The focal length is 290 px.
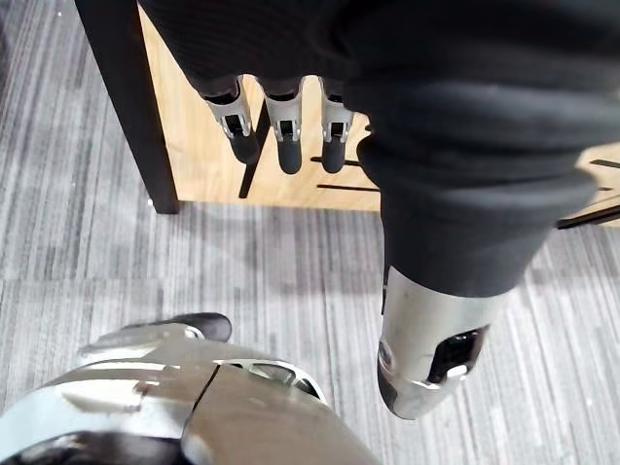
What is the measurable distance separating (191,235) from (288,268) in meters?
0.219

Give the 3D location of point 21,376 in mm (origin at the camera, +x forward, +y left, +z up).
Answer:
(486, 474, -238)

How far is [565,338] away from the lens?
876 millimetres

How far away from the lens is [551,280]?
0.926m

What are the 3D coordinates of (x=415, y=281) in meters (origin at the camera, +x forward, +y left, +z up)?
(0.076, -0.028, -0.013)

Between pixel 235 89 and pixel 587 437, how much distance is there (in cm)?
125.2

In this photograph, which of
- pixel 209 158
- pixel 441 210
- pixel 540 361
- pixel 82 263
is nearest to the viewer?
pixel 441 210

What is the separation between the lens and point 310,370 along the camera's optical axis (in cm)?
62.4

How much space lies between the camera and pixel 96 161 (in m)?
0.608

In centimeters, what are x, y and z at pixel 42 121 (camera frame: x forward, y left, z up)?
(59.8, 52.5, 21.8)

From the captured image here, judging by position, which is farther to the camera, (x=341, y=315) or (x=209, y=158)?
(x=341, y=315)

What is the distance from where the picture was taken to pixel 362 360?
66.5 cm

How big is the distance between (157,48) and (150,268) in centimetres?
43.8

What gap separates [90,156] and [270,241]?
394 millimetres

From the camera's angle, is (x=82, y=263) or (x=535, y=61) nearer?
(x=535, y=61)

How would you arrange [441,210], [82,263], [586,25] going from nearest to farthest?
[586,25]
[441,210]
[82,263]

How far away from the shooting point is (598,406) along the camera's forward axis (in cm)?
83.9

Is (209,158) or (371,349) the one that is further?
(371,349)

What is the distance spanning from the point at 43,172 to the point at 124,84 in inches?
17.22

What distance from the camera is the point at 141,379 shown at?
0.179 meters

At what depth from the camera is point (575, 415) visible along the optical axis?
806mm

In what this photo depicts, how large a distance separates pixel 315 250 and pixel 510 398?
0.658 m

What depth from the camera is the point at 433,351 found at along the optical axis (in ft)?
0.284
